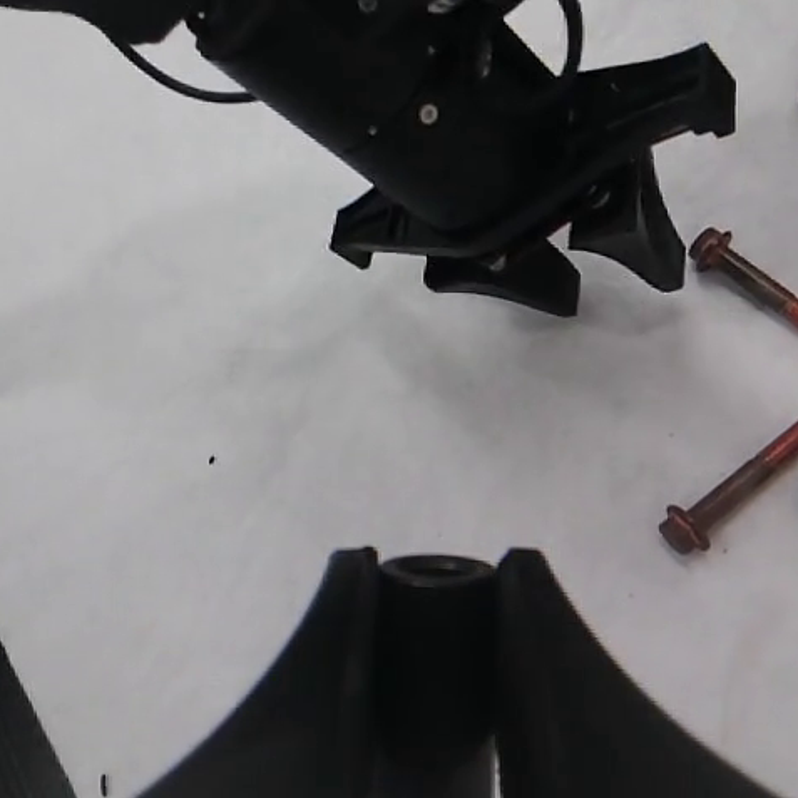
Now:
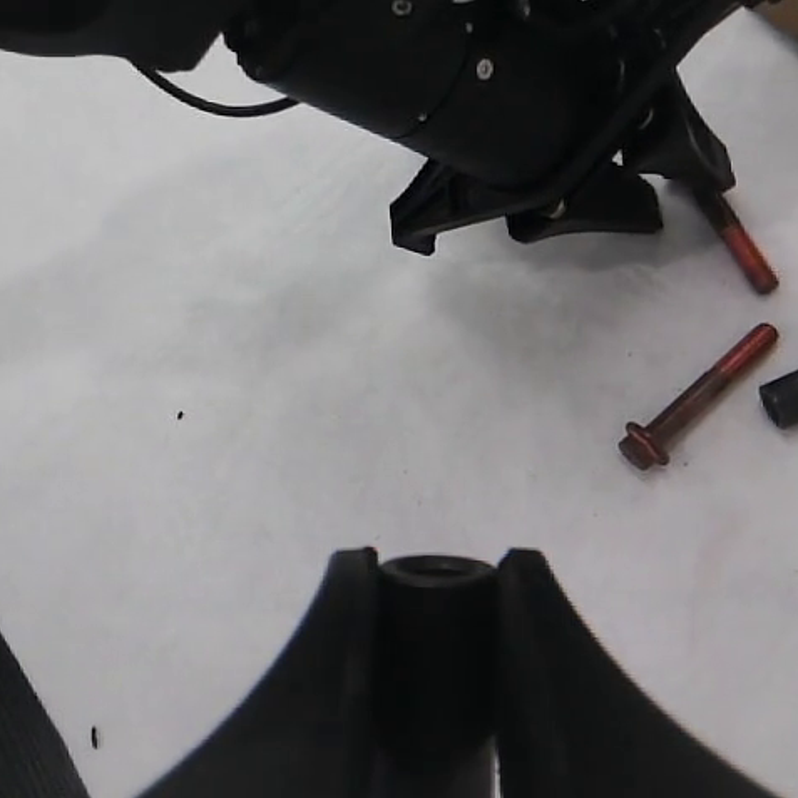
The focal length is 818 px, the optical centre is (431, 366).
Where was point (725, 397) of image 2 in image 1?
[768, 487]
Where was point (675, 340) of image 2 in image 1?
[718, 424]
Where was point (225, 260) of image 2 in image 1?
[267, 306]
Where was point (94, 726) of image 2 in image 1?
[104, 774]
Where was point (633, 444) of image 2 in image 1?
[674, 527]
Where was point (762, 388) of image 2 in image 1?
out of view
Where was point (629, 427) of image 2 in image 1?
[671, 510]
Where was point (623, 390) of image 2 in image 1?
[664, 470]
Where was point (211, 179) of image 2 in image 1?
[259, 225]
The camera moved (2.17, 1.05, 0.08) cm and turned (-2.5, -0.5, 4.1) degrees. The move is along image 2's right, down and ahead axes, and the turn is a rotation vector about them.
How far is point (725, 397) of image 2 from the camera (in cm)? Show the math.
Same point in image 1: (768, 487)
Lens distortion: small
Without the rotation = (768, 487) rotated by (2.5, 0.5, -4.1) degrees = (781, 427)
Shift in x = 781 - 725 = 56 px
Pixels from centre = 781 - 431 = 350 px
Depth = (focal length × move right - pixels from centre × move ahead) / shift = (818 × 2.17 - 350 × 0.08) / 56 = (1775.06 - 28) / 56 = 1747.06 / 56 = 31.2 cm
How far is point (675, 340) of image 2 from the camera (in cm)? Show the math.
Same point in image 1: (718, 424)
Lens distortion: small
Without the rotation = (718, 424) rotated by (2.5, 0.5, -4.1) degrees = (728, 367)
Shift in x = 728 - 675 = 53 px
Pixels from centre = 728 - 431 = 297 px
Depth = (focal length × move right - pixels from centre × move ahead) / shift = (818 × 2.17 - 297 × 0.08) / 53 = (1775.06 - 23.76) / 53 = 1751.3 / 53 = 33.0 cm
